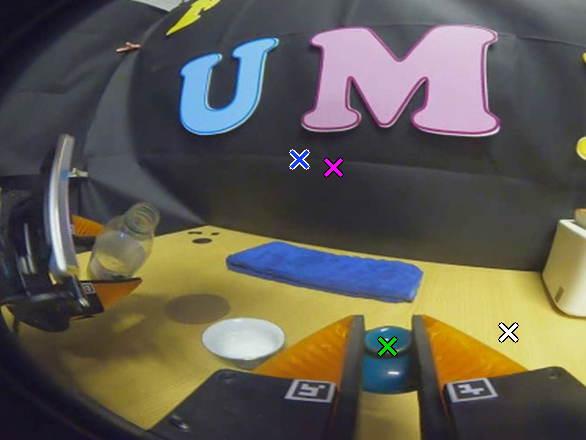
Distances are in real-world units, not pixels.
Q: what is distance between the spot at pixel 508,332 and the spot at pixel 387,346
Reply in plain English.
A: Measured in 3D, the distance from the spot at pixel 508,332 to the spot at pixel 387,346 is 25.5 cm.
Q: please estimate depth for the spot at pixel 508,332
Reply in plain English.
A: Measured from the camera, the spot at pixel 508,332 is 21.7 cm away.
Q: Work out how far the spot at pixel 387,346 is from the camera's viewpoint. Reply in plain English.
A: The spot at pixel 387,346 appears at a camera distance of 10.7 cm.
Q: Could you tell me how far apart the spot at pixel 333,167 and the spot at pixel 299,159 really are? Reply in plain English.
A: Measured in 3D, the distance from the spot at pixel 333,167 to the spot at pixel 299,159 is 8.0 cm.
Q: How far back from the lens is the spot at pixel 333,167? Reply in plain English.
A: Seen from the camera, the spot at pixel 333,167 lies at a depth of 52.3 cm.
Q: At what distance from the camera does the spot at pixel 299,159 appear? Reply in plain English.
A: The range from the camera to the spot at pixel 299,159 is 55.7 cm.
